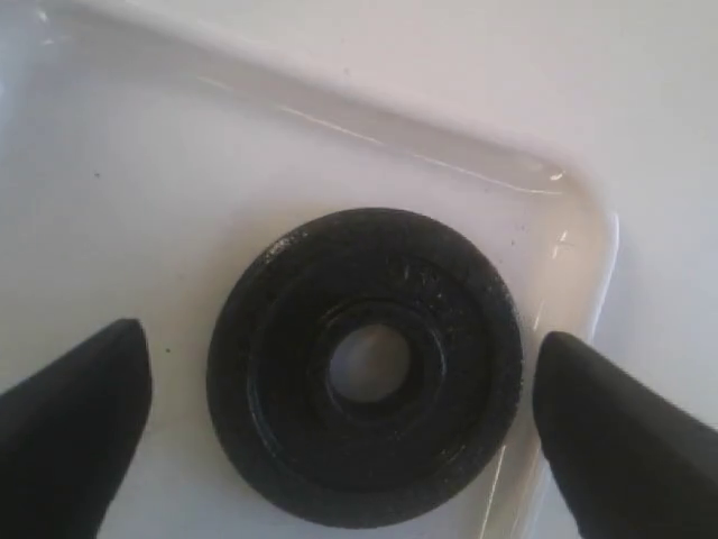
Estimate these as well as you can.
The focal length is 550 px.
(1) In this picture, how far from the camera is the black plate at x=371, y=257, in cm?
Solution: about 16 cm
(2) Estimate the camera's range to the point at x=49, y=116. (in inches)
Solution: about 6 in
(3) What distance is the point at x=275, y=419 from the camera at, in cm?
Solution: about 16 cm
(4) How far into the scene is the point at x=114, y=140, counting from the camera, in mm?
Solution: about 159 mm
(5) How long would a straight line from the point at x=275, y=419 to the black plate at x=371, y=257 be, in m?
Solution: about 0.05 m
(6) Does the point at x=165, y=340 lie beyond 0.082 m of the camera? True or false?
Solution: true
